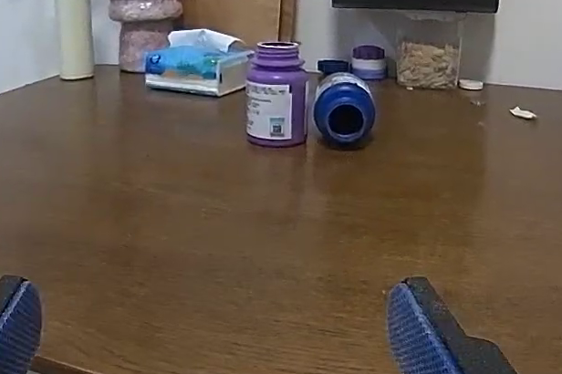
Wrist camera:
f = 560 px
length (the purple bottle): 10 cm
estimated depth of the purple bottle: 54 cm
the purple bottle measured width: 6 cm
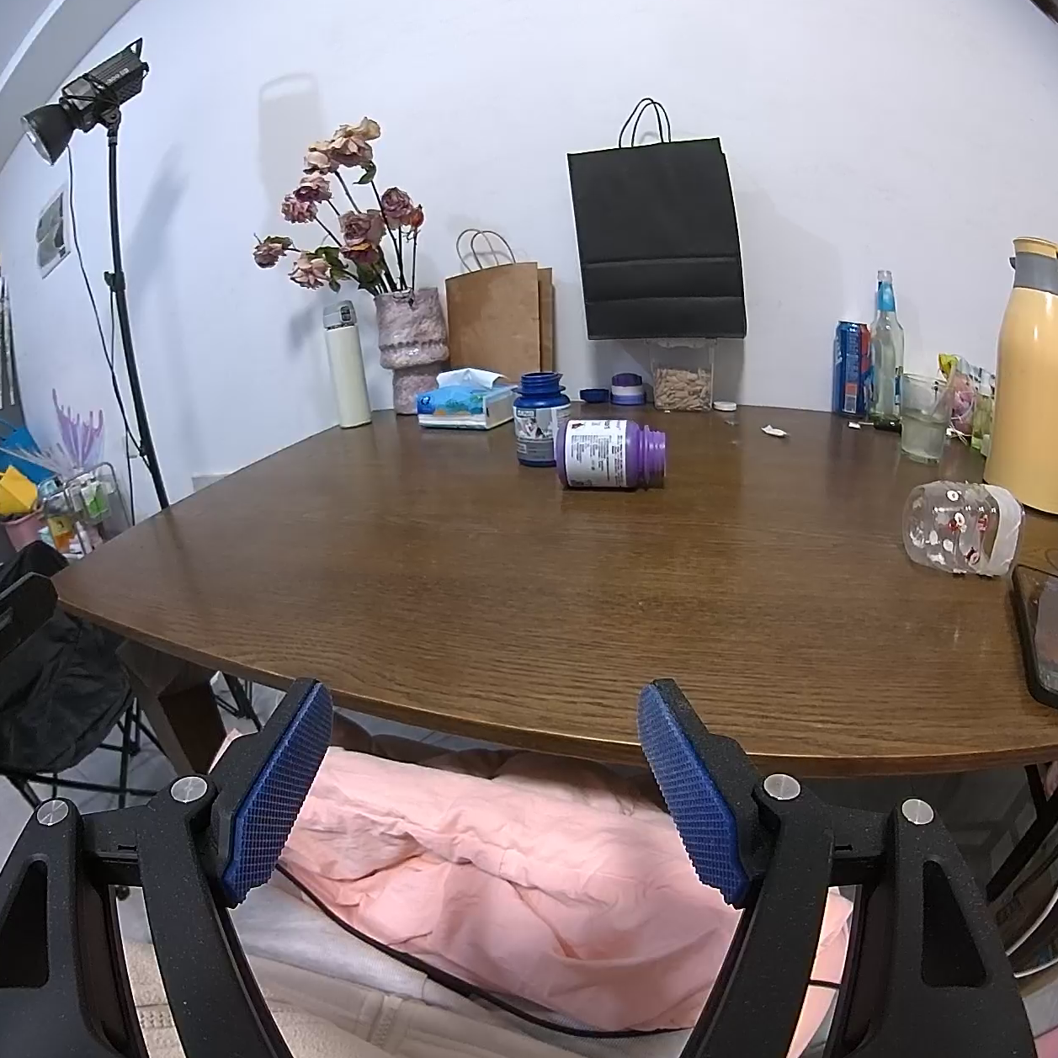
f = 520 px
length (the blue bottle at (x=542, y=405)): 10 cm
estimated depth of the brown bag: 84 cm
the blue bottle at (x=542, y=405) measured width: 6 cm
